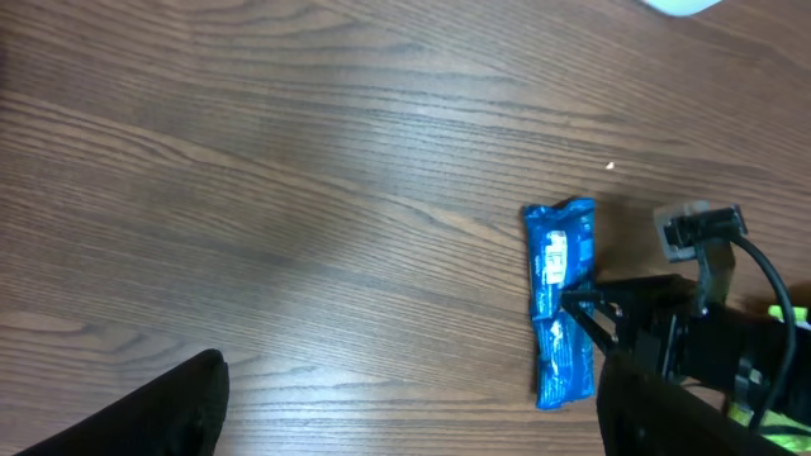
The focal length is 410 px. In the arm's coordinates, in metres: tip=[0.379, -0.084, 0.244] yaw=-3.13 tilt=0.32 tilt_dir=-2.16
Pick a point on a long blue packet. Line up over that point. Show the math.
Long blue packet: at (559, 226)
Where the gripper would land: (351, 210)
Error right in the picture: about 0.177 m
Error up in the picture: about -0.015 m
Picture right, in the arm's axes = (cos(yaw), sin(yaw)) = (cos(-3.13), sin(-3.13)) = (-1.000, -0.012)
Picture up, in the arm's axes = (-sin(yaw), cos(yaw)) = (0.012, -1.000)
Move = error right * picture right + error up * picture up = 0.177 * (-1.000, -0.012) + (-0.015) * (0.012, -1.000) = (-0.177, 0.013) m
Target = tip + move = (0.379, -0.084) + (-0.177, 0.013) = (0.202, -0.071) m
Distance to move = sqrt((-0.177)^2 + 0.013^2) = 0.177 m
Lined up before moving (within 0.02 m)? 0.177 >= 0.02, so no
